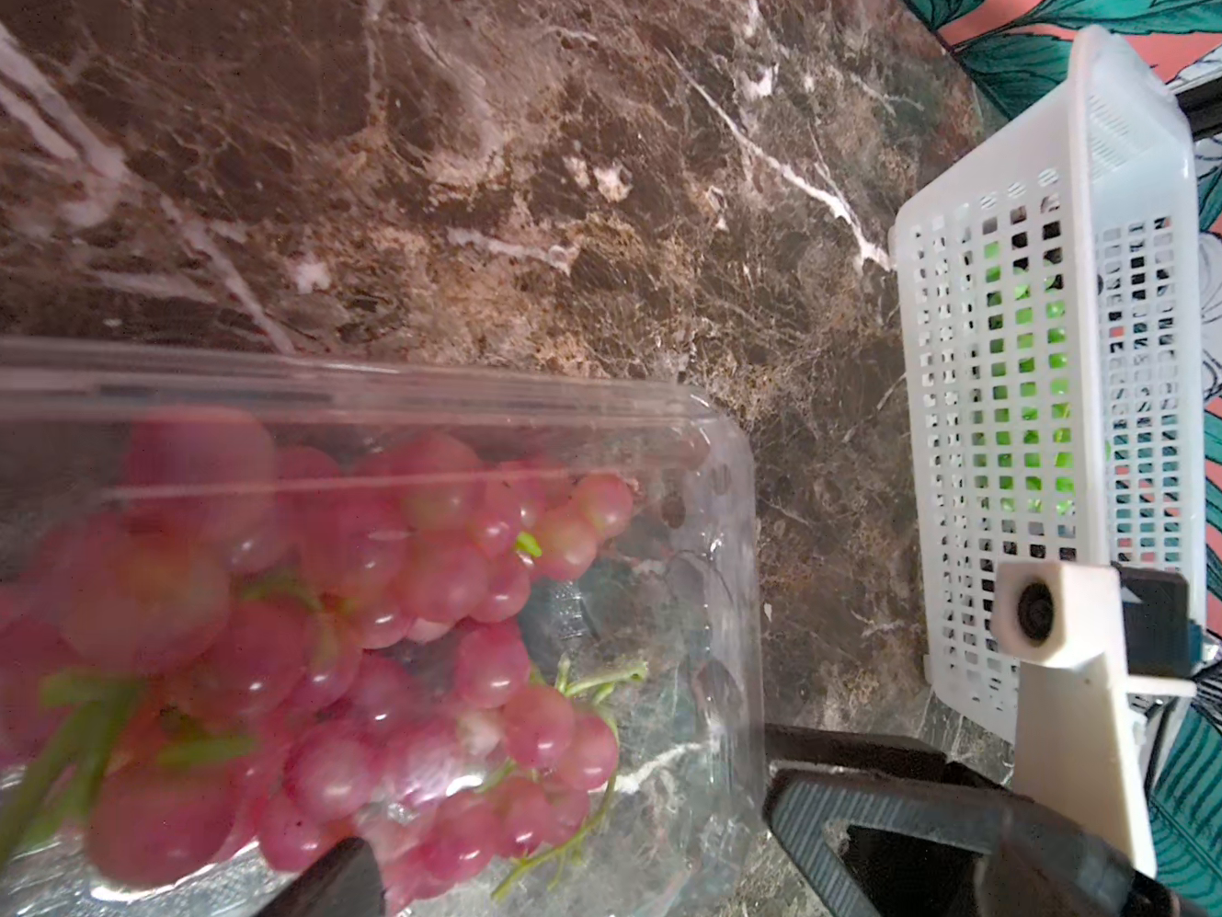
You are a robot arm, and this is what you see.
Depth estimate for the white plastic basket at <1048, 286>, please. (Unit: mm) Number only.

276

